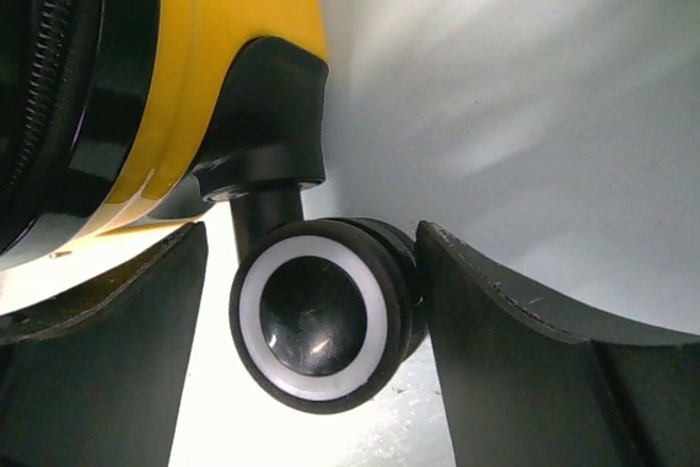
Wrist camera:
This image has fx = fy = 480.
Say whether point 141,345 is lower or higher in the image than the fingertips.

In the image, point 141,345 appears lower than the fingertips.

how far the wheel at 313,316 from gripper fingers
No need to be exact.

1 inch from the fingertips.

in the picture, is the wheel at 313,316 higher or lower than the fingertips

In the picture, the wheel at 313,316 appears lower than the fingertips.

